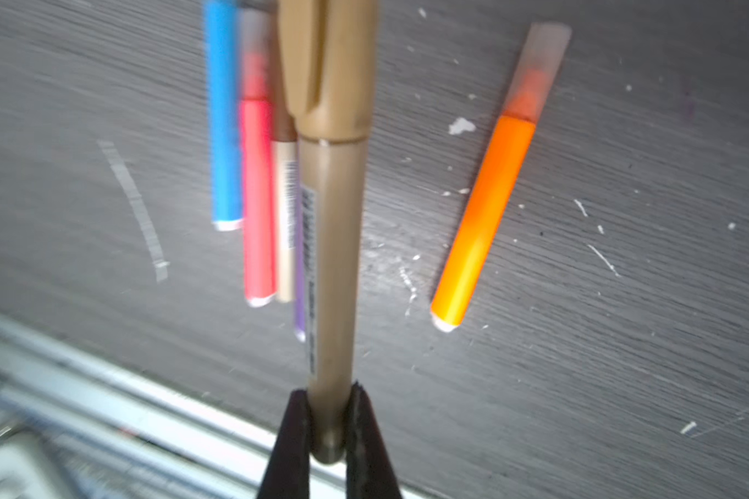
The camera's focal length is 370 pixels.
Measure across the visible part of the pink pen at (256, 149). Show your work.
Actual span: about 13.3 cm
Edge pixels: (254, 9), (260, 306)
Span in the image = sqrt((260 - 254)^2 + (306 - 9)^2) = 297 px
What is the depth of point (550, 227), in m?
0.17
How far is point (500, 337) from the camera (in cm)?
19.1
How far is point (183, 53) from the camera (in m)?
0.18
